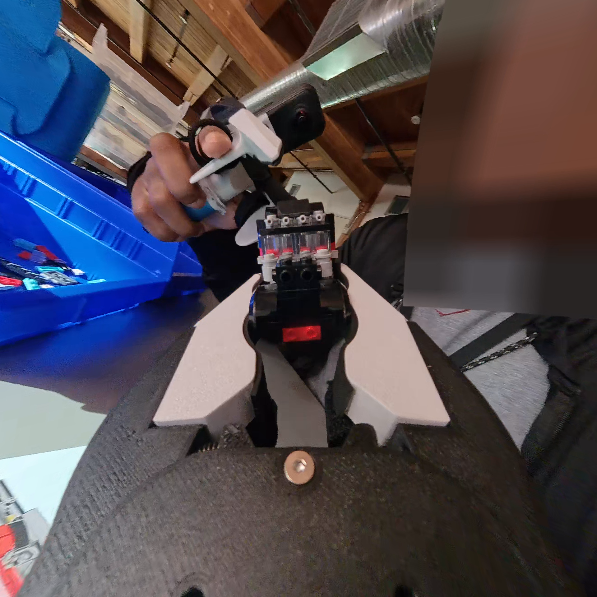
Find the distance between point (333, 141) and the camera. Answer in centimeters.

About 404.2 cm.

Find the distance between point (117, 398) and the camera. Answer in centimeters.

About 18.7 cm.

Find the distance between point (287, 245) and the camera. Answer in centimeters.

About 11.3 cm.

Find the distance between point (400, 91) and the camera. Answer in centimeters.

About 293.3 cm.

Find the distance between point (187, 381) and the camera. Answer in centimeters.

About 7.2 cm.

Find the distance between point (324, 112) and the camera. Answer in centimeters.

About 377.1 cm.

